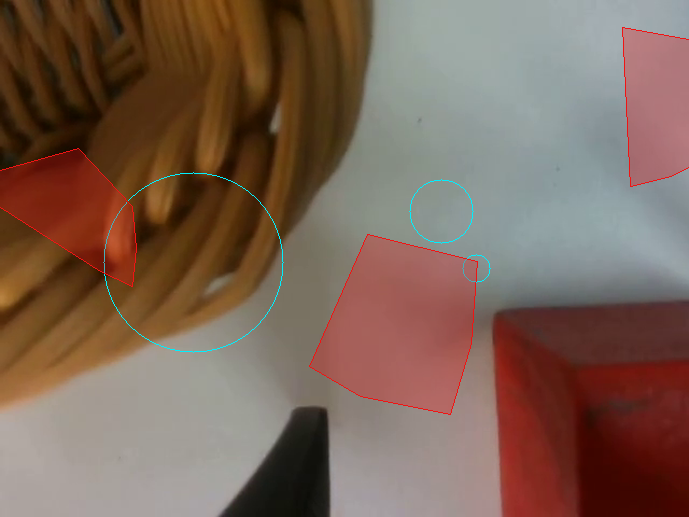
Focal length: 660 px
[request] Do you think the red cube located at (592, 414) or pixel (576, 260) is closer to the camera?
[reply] The red cube located at (592, 414)
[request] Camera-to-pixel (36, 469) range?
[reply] 5.4 inches
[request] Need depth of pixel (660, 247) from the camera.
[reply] 5.3 inches
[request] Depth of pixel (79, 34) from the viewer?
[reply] 4.6 inches
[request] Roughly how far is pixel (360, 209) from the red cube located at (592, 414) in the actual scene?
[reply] 2.4 inches
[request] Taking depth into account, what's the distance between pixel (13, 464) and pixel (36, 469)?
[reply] 0.2 inches
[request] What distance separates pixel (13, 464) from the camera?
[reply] 5.4 inches
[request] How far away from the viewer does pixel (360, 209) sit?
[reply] 5.2 inches
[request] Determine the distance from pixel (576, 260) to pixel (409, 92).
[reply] 1.9 inches
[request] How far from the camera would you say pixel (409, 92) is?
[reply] 5.2 inches
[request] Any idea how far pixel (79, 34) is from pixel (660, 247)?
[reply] 4.6 inches
